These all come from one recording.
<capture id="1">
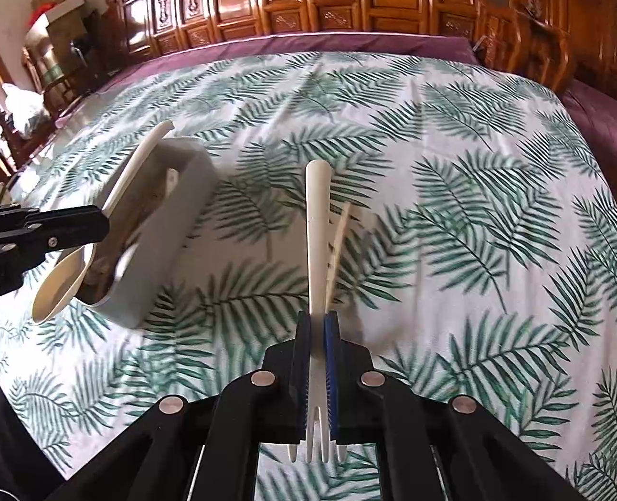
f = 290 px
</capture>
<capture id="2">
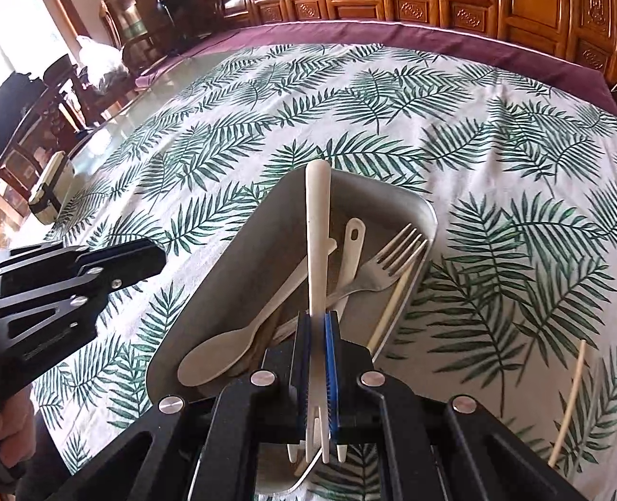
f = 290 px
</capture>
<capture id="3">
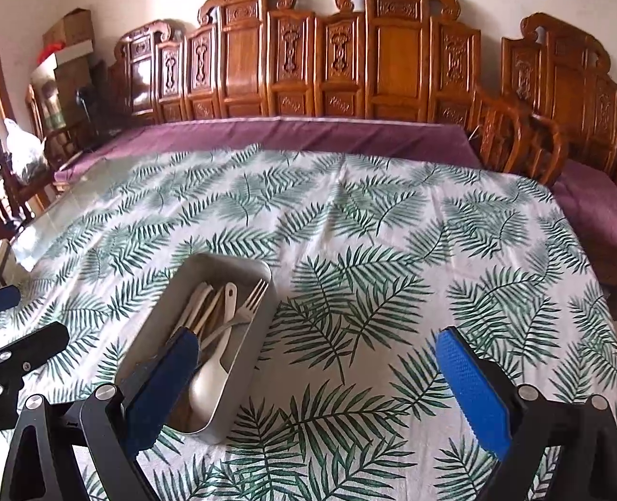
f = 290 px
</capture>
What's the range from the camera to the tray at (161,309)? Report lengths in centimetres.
Roughly 30.5 cm.
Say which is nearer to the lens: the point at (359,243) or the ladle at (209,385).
The ladle at (209,385), I think.
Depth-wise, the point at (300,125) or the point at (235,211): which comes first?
Going with the point at (235,211).
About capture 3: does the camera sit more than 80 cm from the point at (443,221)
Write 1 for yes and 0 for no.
0
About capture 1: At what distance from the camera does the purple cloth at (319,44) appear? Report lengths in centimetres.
82.9 cm, roughly.
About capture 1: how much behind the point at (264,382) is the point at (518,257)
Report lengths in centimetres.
Around 14.0 cm deeper.
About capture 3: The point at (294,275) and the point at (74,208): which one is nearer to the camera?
Pretty sure it's the point at (294,275).
